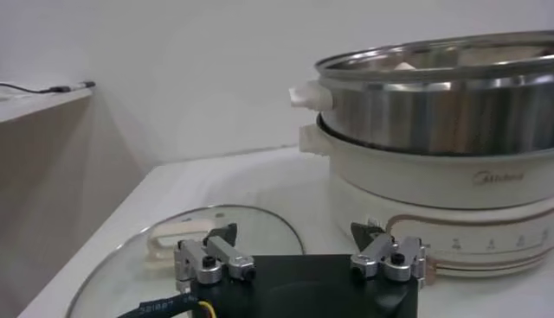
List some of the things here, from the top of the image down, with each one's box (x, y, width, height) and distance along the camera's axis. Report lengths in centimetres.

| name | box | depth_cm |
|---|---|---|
| stainless steel steamer pot | [304, 31, 250, 125] | 21.3 |
| white electric cooker | [290, 31, 264, 246] | 23.8 |
| glass pot lid | [66, 205, 239, 113] | 37.0 |

